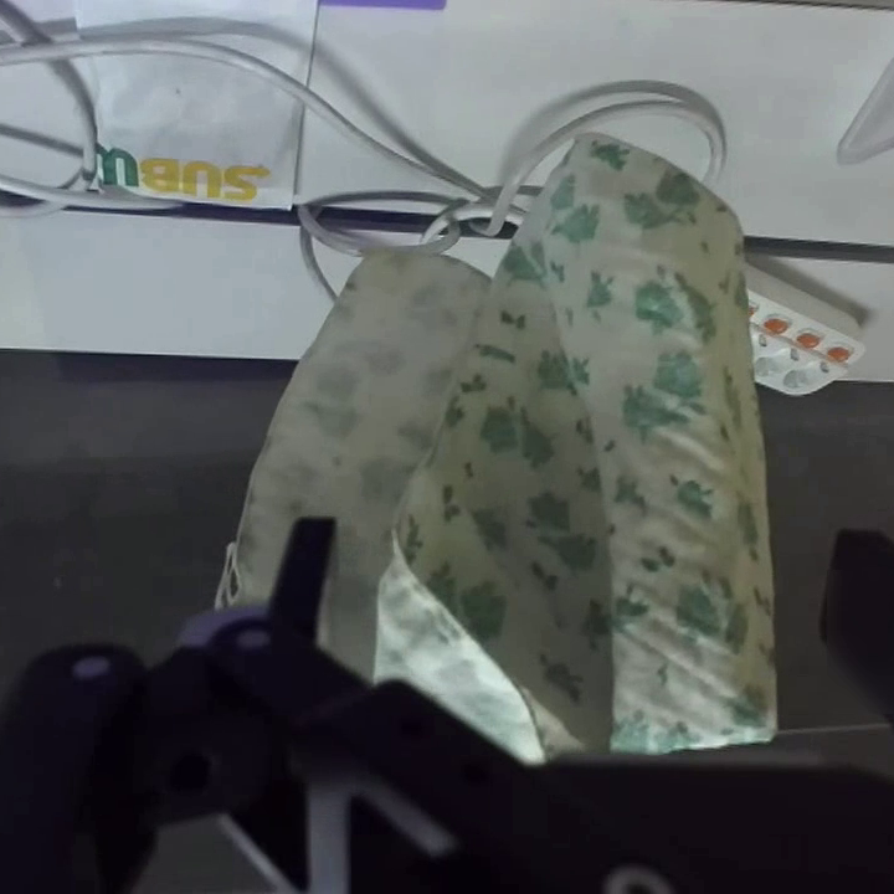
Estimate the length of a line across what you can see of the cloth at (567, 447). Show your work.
Physical size ≈ 15.2 cm
Edges: (257, 465), (760, 436)
Size in the image = √((760 − 257)² + (465 − 436)²) = 504 px
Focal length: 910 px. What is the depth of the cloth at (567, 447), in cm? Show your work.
Distance from the camera = focal length × physical size / size in the image = 910 × 15.2 / 504 = 27.4 cm
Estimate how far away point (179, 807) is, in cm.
11.4
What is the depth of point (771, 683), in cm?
26.0
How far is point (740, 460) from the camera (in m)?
0.26
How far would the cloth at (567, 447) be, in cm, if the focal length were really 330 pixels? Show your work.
Distance from the camera = focal length × physical size / size in the image = 330 × 15.2 / 504 = 10.0 cm
